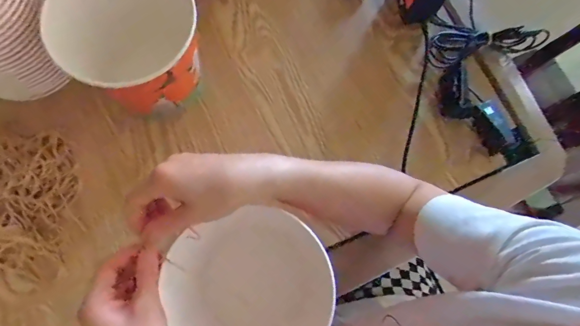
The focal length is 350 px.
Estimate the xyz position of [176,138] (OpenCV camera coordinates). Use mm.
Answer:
(-158, -34, 491)

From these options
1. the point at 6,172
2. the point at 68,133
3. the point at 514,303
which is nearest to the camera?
the point at 514,303

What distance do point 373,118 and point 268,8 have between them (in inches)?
9.21

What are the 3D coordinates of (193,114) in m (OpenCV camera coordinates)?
(-0.137, -0.069, 0.500)

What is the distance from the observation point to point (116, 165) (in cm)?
47.8

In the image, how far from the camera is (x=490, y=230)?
0.307m

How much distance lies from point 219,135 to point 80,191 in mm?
194

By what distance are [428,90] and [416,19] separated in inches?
4.46

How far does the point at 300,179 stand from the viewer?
12.69 inches

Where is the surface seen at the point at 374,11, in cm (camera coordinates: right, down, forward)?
(13.6, -24.3, 56.4)

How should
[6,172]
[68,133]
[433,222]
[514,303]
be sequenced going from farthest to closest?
[68,133], [6,172], [433,222], [514,303]

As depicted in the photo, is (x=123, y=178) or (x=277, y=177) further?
(x=123, y=178)

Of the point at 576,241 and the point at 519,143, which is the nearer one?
the point at 576,241

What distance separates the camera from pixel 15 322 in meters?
0.425

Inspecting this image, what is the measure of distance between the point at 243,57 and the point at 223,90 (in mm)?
61

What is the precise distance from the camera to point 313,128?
0.504 m

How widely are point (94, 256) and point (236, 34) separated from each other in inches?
14.38

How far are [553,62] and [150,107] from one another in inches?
41.81

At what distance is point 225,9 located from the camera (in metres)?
0.540

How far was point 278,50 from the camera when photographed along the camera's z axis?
522mm

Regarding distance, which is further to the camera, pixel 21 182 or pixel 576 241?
pixel 21 182

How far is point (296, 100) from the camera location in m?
0.512

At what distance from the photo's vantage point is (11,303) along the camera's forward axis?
1.402 ft
